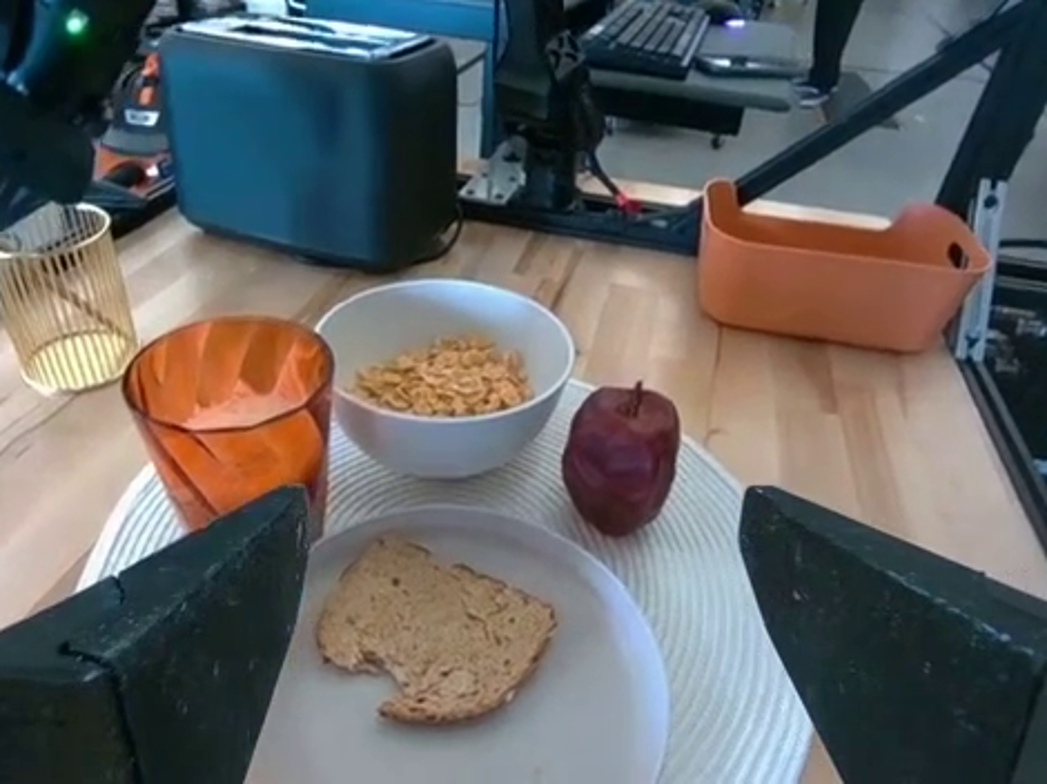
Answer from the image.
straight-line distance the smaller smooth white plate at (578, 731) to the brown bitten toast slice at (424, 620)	0.08 meters
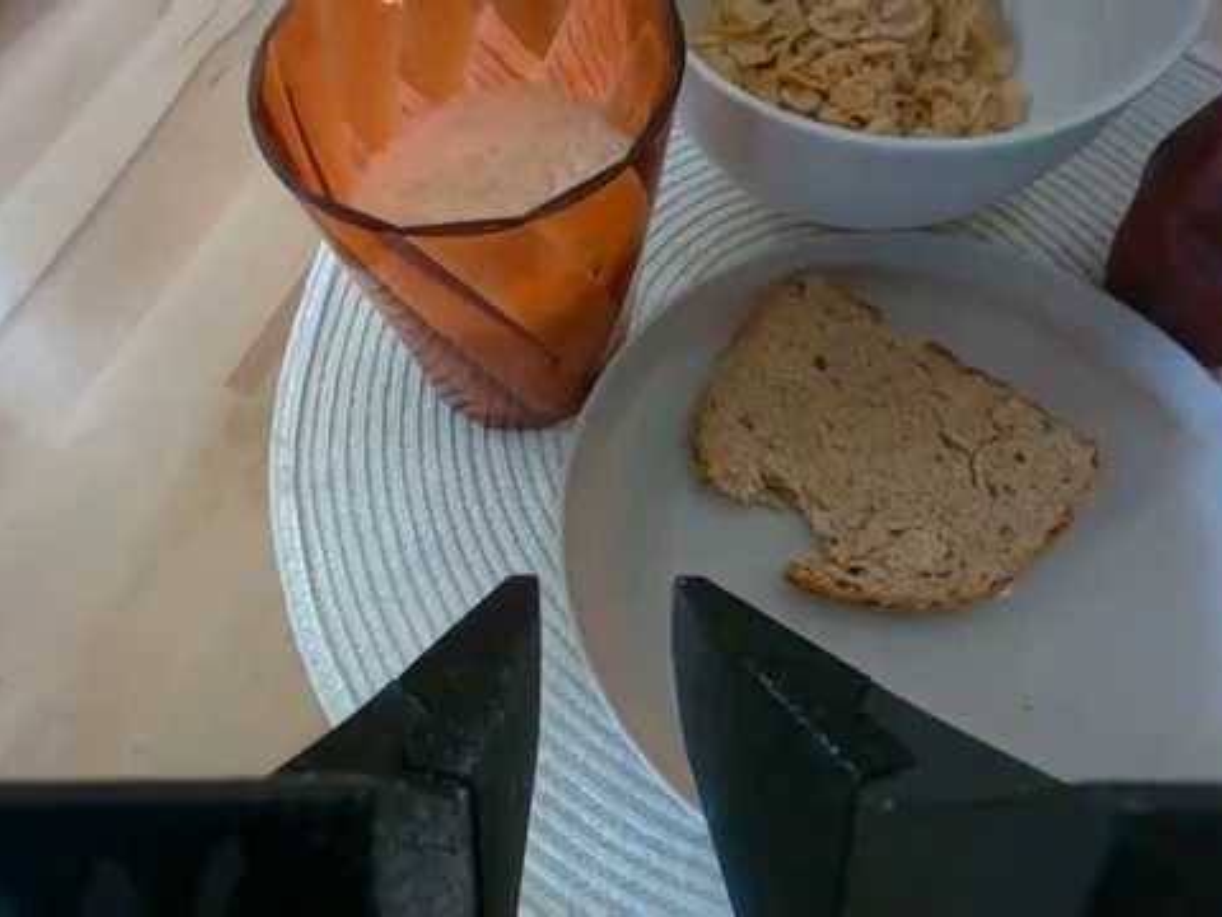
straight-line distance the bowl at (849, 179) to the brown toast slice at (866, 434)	0.07 meters
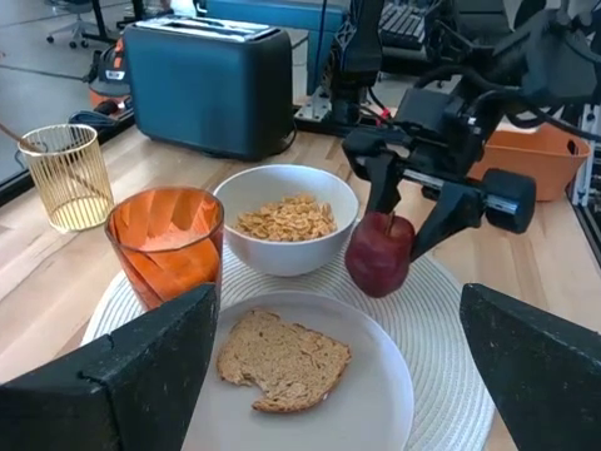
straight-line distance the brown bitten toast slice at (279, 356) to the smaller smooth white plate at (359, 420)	0.08 meters
